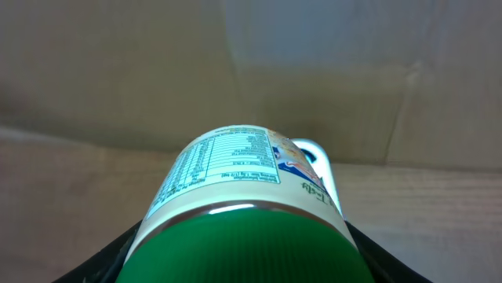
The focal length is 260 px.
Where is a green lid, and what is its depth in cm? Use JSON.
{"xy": [252, 244], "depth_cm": 5.6}
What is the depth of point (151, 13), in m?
0.206
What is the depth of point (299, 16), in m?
0.180
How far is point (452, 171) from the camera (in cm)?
25.5
